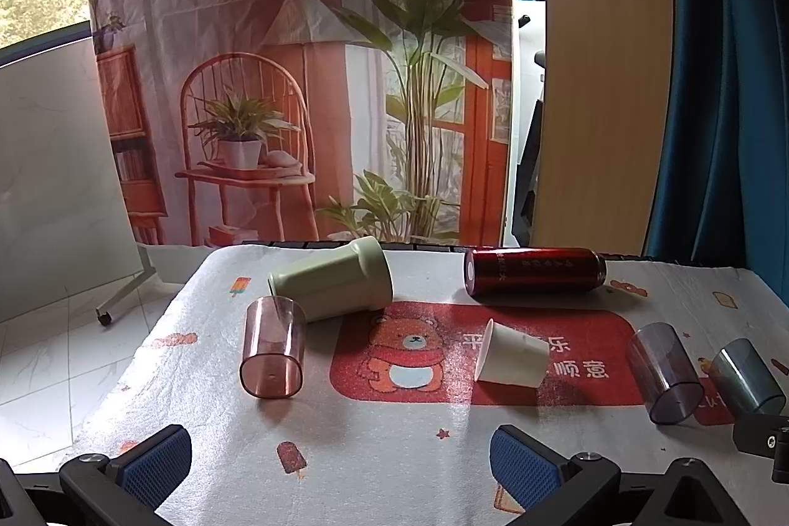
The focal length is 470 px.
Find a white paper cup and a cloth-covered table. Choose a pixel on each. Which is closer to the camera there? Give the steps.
White paper cup: pixel (511, 361), depth ≈ 42.7 cm
Cloth-covered table: pixel (378, 488), depth ≈ 37.2 cm
Depths: 37.2 < 42.7
Answer: cloth-covered table
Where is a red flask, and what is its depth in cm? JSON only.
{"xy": [533, 270], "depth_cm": 56.1}
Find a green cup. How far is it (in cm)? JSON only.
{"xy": [330, 282], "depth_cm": 53.1}
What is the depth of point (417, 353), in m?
0.512
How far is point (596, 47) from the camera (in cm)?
68.8
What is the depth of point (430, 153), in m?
1.026
